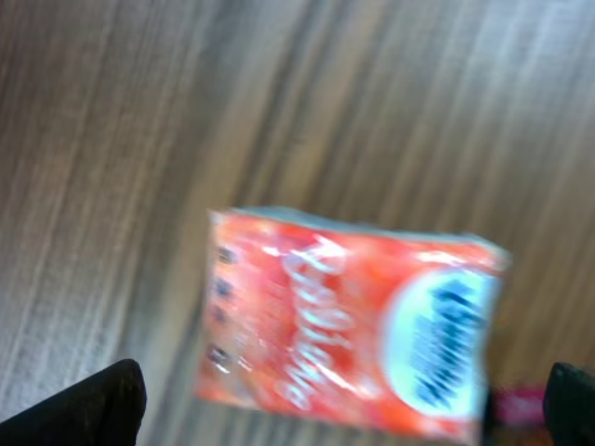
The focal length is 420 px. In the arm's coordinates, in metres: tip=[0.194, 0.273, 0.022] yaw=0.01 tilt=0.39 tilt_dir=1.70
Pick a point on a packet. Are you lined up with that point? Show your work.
Packet: at (346, 313)
Where the gripper would land: (345, 371)
Gap right in the image ≈ 0.000 m
Gap up in the image ≈ 0.014 m
Image right, in the arm's axes = (cos(yaw), sin(yaw)) = (cos(0.01), sin(0.01)) = (1.000, 0.010)
Image up, in the arm's axes = (-sin(yaw), cos(yaw)) = (-0.010, 1.000)
Move = gap right × image right + gap up × image up = 0.000 × (1.000, 0.010) + 0.014 × (-0.010, 1.000) = (0.000, 0.014) m
Target = tip + move = (0.194, 0.273) + (0.000, 0.014) = (0.194, 0.287) m
Length of the move = √(0.000² + 0.014²) = 0.014 m
Lined up (within 0.02 m)? 0.014 < 0.02, so yes
